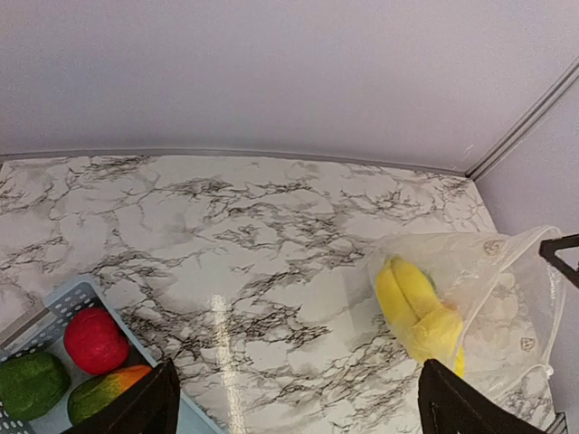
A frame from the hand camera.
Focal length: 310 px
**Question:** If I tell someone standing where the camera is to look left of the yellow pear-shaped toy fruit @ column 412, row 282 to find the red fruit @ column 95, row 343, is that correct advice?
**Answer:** yes

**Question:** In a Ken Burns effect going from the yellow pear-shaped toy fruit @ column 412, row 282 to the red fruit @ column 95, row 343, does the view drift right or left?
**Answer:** left

